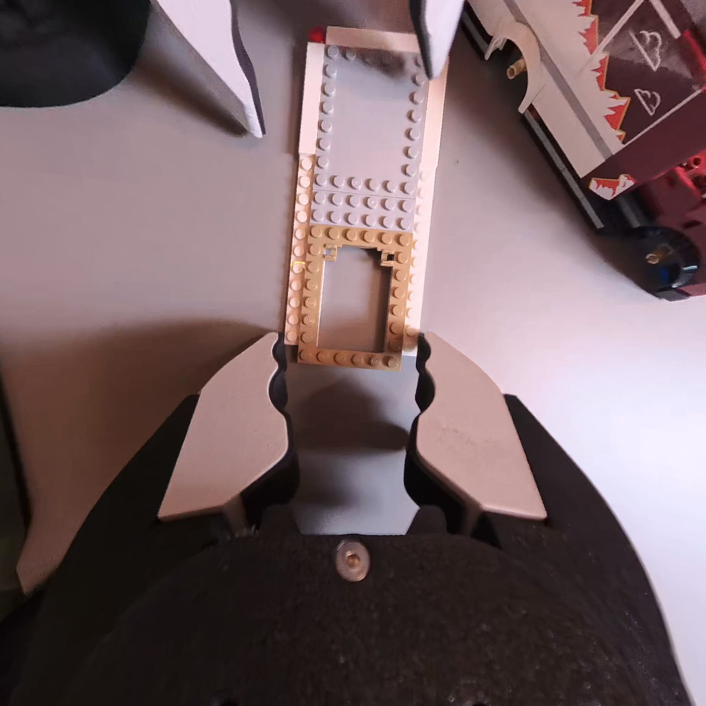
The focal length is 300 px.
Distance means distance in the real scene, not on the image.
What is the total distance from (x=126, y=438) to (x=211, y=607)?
0.139 meters

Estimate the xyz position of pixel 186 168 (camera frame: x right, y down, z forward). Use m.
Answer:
(-0.080, -0.089, 0.143)

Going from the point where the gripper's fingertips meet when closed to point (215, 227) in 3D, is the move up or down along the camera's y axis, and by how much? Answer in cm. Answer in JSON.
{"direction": "up", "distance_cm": 5.3}

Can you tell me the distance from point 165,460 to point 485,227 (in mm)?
157

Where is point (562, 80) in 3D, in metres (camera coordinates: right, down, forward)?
(0.082, -0.107, 0.116)

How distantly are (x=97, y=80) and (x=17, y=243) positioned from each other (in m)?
0.086

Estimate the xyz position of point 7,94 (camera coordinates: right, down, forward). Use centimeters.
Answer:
(-15.7, -11.7, 13.5)

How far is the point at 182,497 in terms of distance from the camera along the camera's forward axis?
6.3cm

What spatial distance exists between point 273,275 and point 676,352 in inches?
7.93

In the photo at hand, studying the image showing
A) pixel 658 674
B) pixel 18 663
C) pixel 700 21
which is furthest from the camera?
pixel 18 663

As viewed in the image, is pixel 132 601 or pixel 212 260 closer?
pixel 132 601

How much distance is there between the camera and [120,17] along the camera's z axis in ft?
0.426

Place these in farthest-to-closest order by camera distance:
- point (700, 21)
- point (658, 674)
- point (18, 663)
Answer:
point (18, 663) > point (700, 21) > point (658, 674)

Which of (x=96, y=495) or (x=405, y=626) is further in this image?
(x=96, y=495)

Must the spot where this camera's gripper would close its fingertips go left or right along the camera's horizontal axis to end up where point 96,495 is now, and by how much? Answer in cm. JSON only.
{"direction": "left", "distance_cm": 12.9}

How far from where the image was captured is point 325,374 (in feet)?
0.483

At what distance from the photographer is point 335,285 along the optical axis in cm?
14.5

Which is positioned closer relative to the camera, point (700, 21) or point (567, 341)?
point (700, 21)

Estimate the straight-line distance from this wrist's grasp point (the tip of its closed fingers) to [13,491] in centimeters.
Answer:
18.3

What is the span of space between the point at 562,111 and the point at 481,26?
0.054m

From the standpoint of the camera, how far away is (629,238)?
143 mm

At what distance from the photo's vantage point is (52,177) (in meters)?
0.143

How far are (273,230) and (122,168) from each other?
78 mm

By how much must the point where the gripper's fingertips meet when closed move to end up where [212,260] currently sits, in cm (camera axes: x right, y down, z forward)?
(-6.8, -3.7, 0.1)

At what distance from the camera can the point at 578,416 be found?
14.7 centimetres

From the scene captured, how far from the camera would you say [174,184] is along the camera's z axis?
143mm

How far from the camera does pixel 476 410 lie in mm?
85
